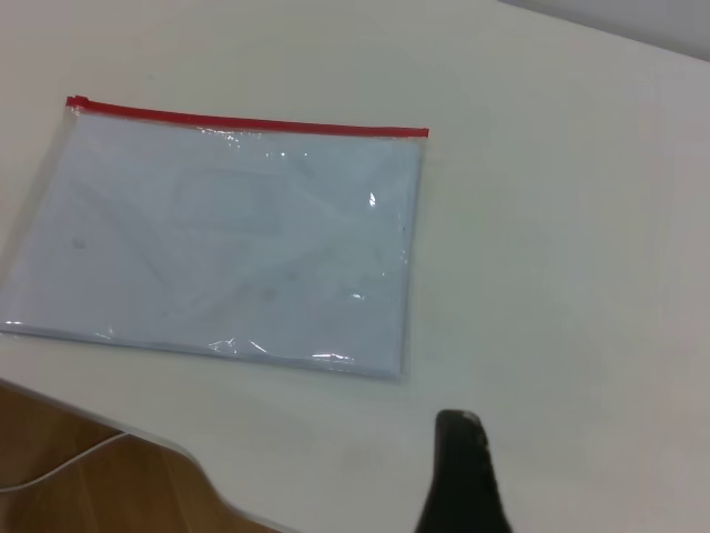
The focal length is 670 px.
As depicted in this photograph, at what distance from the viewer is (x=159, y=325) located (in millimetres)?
512

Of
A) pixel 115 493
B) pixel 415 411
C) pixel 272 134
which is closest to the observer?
pixel 415 411

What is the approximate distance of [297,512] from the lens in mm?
449

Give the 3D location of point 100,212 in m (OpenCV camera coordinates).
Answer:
(-0.205, -0.049, 0.561)

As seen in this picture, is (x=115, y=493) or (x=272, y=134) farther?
(x=115, y=493)

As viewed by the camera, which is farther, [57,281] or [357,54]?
[357,54]

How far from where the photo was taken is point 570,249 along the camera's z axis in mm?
569

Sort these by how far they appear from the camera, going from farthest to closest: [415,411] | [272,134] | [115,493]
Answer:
[115,493]
[272,134]
[415,411]

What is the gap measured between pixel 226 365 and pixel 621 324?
1.012 feet

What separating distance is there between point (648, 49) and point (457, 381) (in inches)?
17.14

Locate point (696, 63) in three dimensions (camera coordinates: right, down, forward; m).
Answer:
(0.356, -0.214, 0.697)

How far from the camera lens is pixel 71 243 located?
1.788 ft

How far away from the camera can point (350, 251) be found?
0.555 m

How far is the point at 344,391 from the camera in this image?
0.493 m

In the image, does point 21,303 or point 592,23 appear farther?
point 592,23

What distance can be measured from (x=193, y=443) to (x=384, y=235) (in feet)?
0.736

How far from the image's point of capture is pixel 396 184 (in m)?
0.593

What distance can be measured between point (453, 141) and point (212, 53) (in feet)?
0.820

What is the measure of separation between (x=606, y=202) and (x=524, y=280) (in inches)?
4.60

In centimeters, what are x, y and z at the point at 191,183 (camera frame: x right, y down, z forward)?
(-13.5, -7.6, 58.1)

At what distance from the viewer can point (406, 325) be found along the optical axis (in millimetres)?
523

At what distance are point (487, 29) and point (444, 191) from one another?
0.725ft

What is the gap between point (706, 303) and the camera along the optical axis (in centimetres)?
55.0
